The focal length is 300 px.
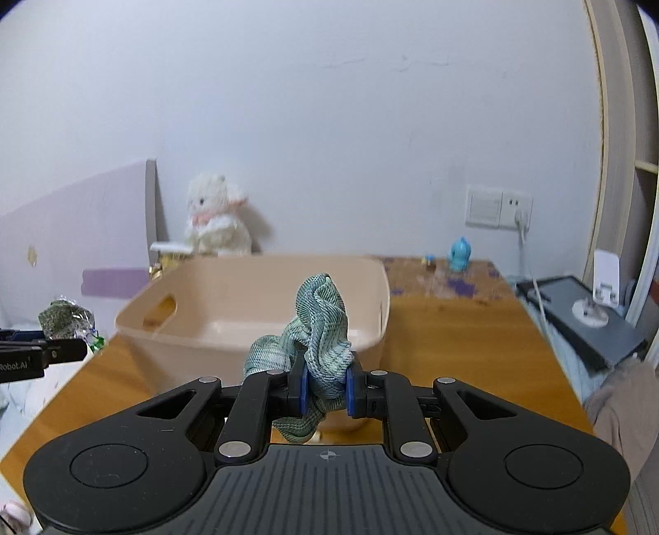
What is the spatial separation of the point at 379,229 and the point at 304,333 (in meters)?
0.599

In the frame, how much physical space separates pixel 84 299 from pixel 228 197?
0.685m

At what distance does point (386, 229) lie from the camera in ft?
2.267

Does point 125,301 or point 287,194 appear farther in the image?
point 125,301

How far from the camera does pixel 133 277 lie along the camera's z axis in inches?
29.04

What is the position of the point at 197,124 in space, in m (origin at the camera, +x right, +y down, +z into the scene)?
(-0.319, -0.405, 0.631)

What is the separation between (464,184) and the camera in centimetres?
61.3

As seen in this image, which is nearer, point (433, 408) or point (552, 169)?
point (433, 408)

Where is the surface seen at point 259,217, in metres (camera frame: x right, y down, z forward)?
(-0.166, -0.176, 0.724)

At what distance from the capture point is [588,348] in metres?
0.412

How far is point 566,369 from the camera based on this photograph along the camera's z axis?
1.376ft

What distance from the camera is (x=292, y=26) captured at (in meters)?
0.497

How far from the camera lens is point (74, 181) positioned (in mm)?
737

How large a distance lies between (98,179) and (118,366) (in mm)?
644

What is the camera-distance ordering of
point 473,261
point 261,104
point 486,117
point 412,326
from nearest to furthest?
point 412,326 < point 486,117 < point 261,104 < point 473,261

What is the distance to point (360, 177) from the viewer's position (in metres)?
0.646

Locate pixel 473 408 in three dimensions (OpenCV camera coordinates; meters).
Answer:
(0.042, 0.034, 0.078)

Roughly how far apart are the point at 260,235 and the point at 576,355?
2.482 ft

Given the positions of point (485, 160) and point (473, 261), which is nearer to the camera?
point (485, 160)

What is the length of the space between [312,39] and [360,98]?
183 millimetres

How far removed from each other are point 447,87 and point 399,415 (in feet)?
2.262

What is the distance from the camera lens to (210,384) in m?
0.085

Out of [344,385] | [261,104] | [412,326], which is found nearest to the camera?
[344,385]
